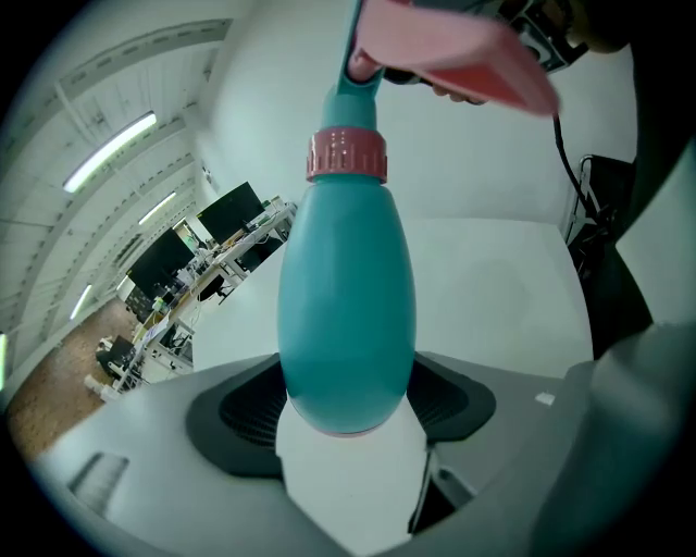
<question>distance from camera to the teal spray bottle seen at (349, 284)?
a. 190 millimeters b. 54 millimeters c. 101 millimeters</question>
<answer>b</answer>
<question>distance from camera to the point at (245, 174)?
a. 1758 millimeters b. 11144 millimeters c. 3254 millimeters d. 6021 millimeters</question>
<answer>a</answer>
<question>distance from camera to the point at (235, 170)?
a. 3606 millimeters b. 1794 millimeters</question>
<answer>b</answer>
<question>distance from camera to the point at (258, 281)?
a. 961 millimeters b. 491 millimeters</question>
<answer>b</answer>
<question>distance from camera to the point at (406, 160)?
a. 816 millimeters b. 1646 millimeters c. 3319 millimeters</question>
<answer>a</answer>
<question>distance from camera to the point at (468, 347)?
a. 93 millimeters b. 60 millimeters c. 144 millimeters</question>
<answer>c</answer>
